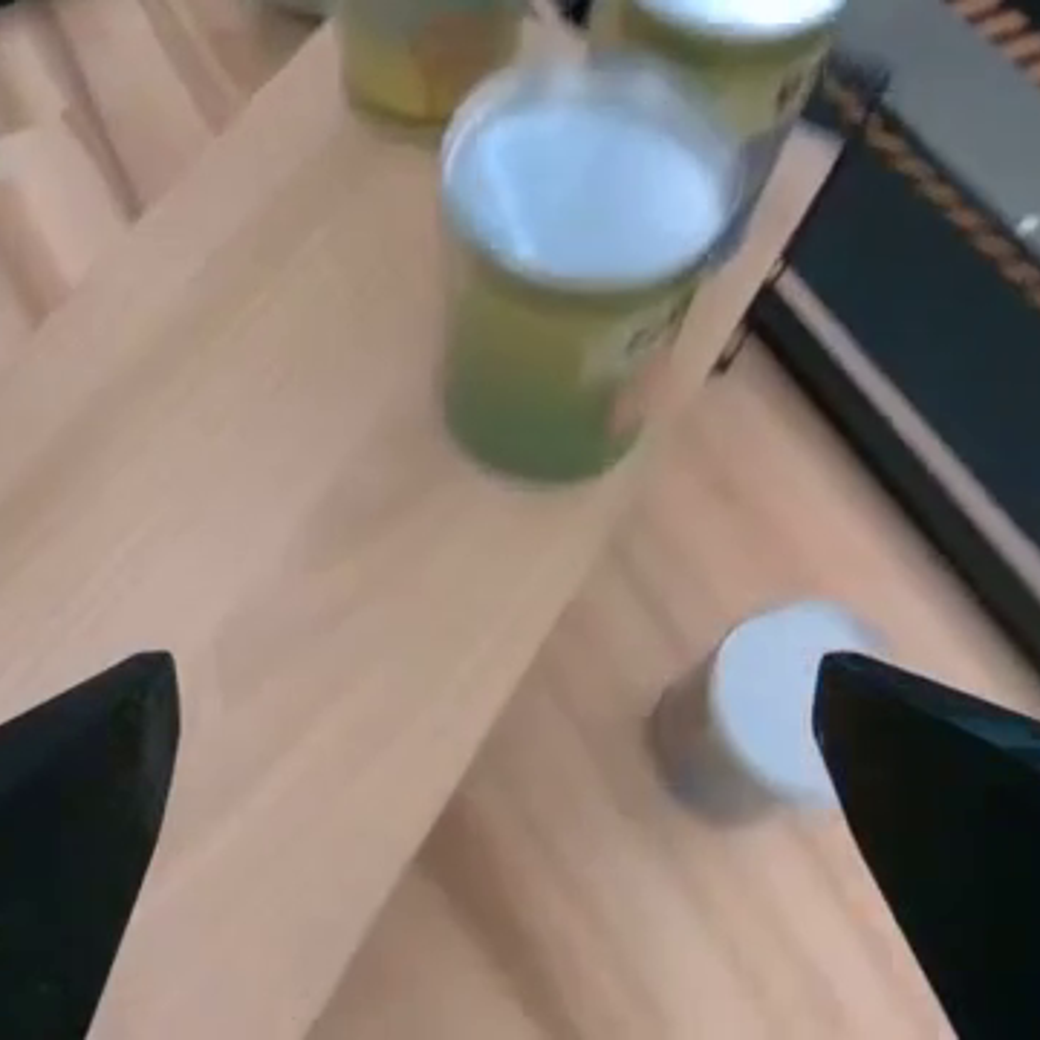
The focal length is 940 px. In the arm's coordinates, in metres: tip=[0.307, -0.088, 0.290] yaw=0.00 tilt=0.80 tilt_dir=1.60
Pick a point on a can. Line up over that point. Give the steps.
Can: at (593, 171)
Where the gripper would land: (472, 887)
Error right in the picture ≈ 0.025 m
Error up in the picture ≈ 0.133 m
Picture right, in the arm's axes = (cos(yaw), sin(yaw)) = (cos(0.00), sin(0.00)) = (1.000, 0.000)
Picture up, in the arm's axes = (-sin(yaw), cos(yaw)) = (0.000, 1.000)
Move = error right × picture right + error up × picture up = 0.025 × (1.000, 0.000) + 0.133 × (0.000, 1.000) = (0.025, 0.133) m
Goal = tip + move = (0.307, -0.088) + (0.025, 0.133) = (0.332, 0.045) m
Distance to move = √(0.025² + 0.133²) = 0.135 m
Lined up to begin with (within 0.02 m)? 0.135 ≥ 0.02, so no
